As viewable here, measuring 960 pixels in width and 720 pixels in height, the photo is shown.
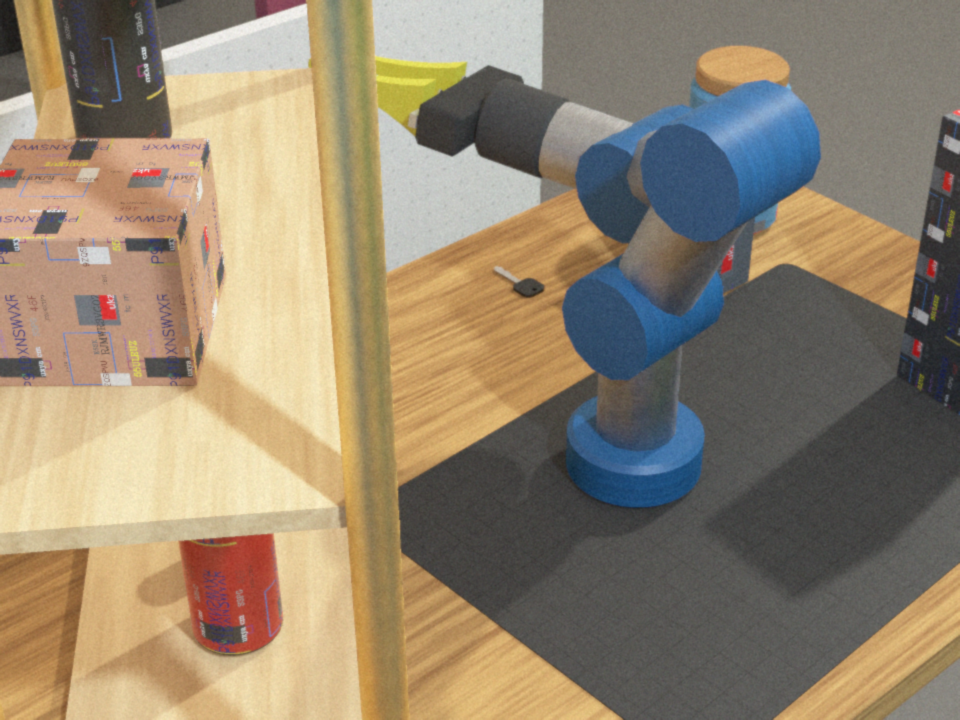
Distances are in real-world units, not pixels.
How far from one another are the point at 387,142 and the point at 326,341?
2.655ft

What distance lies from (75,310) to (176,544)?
0.340m

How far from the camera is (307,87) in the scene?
94.6 centimetres

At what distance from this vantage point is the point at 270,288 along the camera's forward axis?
0.765m

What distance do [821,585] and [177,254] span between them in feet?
1.607

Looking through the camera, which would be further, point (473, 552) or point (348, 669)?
point (473, 552)

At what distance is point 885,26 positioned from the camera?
3.846 m

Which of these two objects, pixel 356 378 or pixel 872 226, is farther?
pixel 872 226

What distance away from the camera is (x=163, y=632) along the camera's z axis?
3.034 feet

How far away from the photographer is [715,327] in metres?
1.196

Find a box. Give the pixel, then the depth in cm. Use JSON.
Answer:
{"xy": [108, 261], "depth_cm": 66.2}

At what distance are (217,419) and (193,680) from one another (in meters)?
0.269

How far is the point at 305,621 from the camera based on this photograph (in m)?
0.931

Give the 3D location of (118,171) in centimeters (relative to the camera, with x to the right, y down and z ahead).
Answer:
(-16.1, -8.4, 70.3)

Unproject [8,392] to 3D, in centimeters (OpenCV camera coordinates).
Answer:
(-20.9, 1.4, 69.8)

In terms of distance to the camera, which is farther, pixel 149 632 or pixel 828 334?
pixel 828 334

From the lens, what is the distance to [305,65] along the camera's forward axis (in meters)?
1.404

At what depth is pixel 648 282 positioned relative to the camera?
3.065ft
